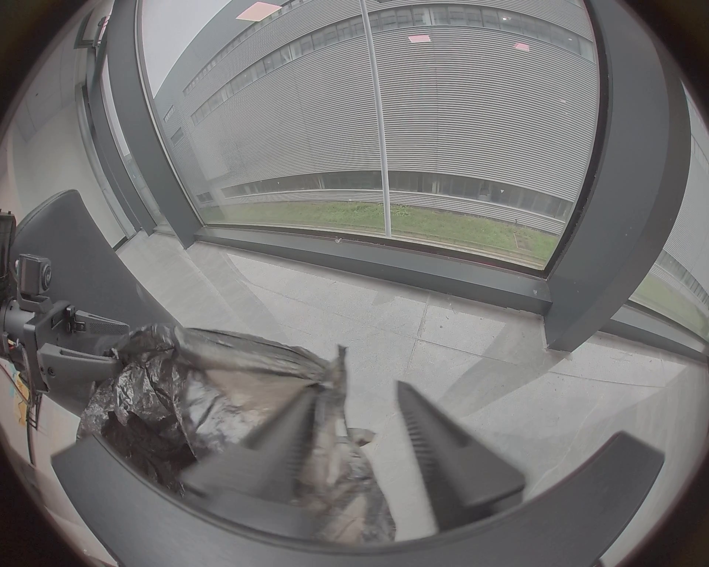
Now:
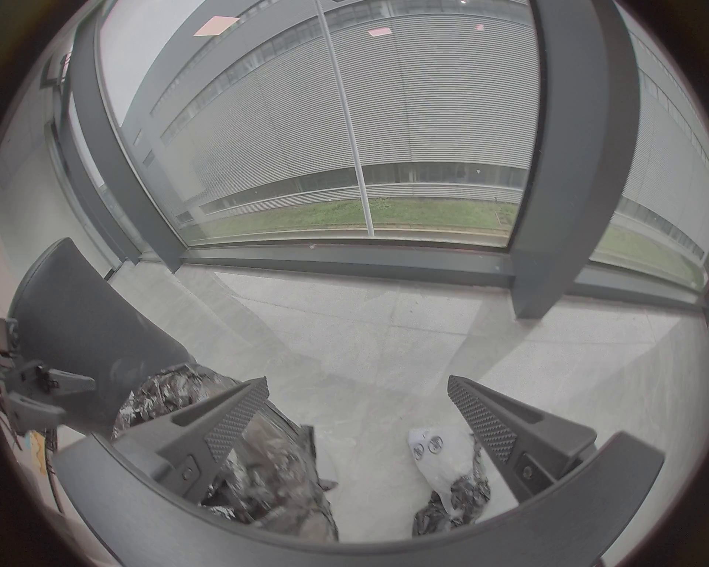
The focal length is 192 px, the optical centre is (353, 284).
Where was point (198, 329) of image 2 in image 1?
[201, 311]
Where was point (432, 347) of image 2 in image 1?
[461, 369]
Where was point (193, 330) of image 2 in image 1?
[196, 311]
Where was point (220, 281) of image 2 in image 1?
[233, 264]
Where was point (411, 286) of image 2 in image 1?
[442, 298]
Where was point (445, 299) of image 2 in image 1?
[477, 317]
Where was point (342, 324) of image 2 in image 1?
[363, 330]
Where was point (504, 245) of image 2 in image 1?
[542, 269]
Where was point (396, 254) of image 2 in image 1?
[429, 261]
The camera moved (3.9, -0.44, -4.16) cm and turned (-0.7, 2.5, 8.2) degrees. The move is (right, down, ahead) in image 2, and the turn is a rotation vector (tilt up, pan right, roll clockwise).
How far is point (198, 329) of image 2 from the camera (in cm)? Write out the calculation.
Same point in image 1: (201, 311)
Lens distortion: too large to triangulate
Estimated depth ≈ 49.6 cm
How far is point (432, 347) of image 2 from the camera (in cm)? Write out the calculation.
Same point in image 1: (461, 369)
Lens distortion: too large to triangulate
Estimated depth ≈ 33.3 cm
